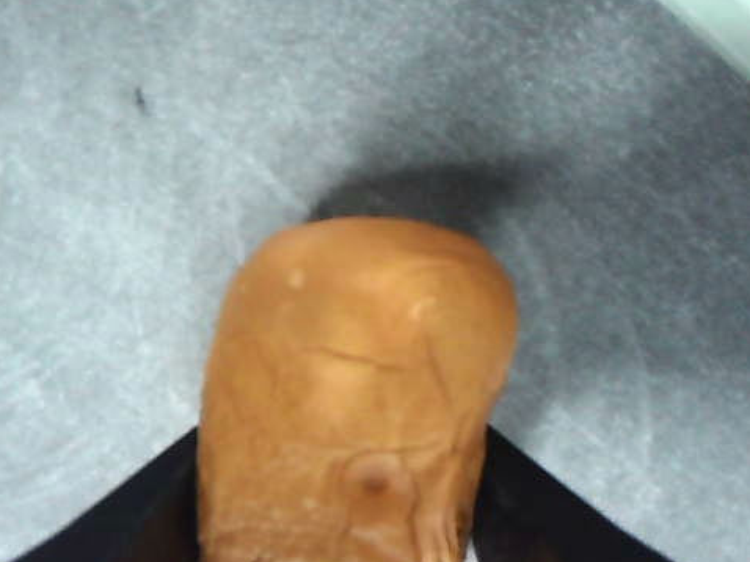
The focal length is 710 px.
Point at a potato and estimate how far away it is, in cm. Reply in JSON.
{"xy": [352, 405], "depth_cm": 9.6}
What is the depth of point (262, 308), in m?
0.103
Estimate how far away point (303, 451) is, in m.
0.099
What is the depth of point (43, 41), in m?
0.132
